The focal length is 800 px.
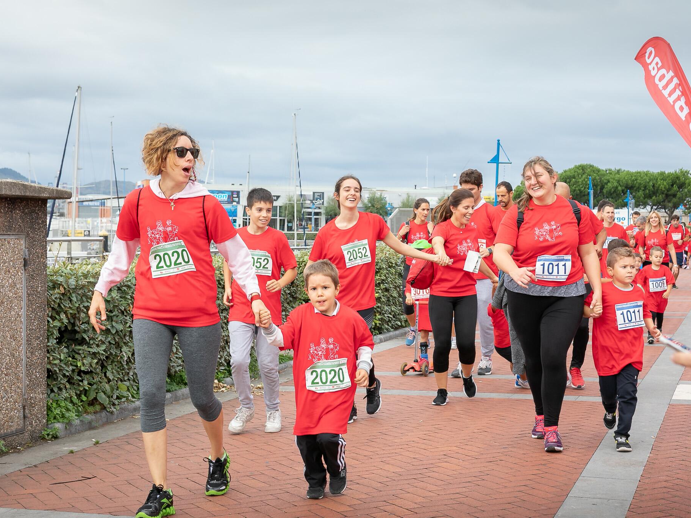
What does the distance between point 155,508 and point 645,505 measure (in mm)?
2713

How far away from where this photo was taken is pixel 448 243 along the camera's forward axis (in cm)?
781

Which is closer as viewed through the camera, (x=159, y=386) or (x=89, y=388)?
(x=159, y=386)

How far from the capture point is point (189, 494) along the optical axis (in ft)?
16.0

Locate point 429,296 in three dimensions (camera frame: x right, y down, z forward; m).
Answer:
(0.83, 0.37, 7.90)

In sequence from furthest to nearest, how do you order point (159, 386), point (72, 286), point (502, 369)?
point (502, 369) → point (72, 286) → point (159, 386)

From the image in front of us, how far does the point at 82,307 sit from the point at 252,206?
1.64m

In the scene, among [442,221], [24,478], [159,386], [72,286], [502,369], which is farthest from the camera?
[502,369]

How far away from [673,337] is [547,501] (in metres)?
8.65

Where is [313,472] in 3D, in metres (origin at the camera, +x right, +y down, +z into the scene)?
(-0.19, 1.27, 4.74)

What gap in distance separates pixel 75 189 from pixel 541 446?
154 feet

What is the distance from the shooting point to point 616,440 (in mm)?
5811

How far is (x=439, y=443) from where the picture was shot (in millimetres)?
6182

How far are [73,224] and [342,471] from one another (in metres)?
40.9

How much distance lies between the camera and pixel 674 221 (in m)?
21.2

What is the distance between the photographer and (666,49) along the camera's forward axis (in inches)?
130

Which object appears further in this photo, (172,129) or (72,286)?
(72,286)

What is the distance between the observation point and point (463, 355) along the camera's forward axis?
767 cm

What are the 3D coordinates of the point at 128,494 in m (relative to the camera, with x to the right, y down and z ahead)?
(-1.33, 1.44, 4.87)

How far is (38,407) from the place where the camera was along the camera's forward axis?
622 centimetres

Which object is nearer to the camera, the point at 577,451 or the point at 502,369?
the point at 577,451

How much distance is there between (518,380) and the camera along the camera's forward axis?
851 cm

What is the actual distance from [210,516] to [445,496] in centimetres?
140
